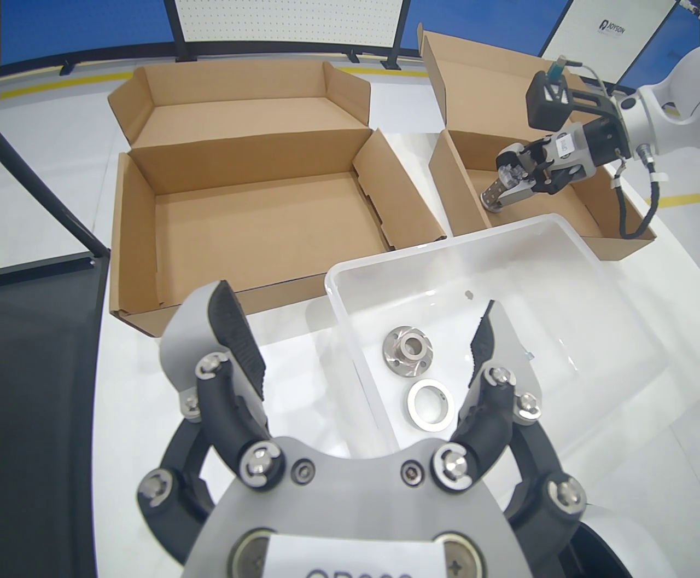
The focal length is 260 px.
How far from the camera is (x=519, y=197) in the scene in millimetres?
379

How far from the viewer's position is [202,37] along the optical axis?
137.0 cm

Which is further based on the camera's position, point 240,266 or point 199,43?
point 199,43

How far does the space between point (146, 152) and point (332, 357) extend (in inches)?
13.12

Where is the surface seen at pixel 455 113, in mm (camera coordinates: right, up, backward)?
(179, 289, -411)

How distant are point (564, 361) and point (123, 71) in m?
2.260

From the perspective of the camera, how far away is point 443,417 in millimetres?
272

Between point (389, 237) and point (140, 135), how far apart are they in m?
0.365

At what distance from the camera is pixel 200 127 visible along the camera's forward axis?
36.7 centimetres

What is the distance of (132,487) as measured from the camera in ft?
0.701

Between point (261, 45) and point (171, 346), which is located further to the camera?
point (261, 45)

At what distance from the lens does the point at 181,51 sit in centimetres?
138.3

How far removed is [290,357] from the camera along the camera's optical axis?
0.285 meters

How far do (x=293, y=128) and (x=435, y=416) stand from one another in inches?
15.96

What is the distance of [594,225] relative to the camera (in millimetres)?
446

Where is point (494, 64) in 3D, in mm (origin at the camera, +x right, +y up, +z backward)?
(294, 447, -480)

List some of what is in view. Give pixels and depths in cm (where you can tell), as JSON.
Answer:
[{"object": "flat metal ring", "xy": [430, 405]}, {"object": "flanged metal hub", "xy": [408, 350], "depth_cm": 29.6}, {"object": "white table", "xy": [305, 339], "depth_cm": 29.6}, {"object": "clear plastic tray", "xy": [332, 272]}]

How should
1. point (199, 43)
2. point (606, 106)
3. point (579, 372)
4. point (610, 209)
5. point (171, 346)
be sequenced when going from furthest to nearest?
1. point (199, 43)
2. point (610, 209)
3. point (579, 372)
4. point (606, 106)
5. point (171, 346)
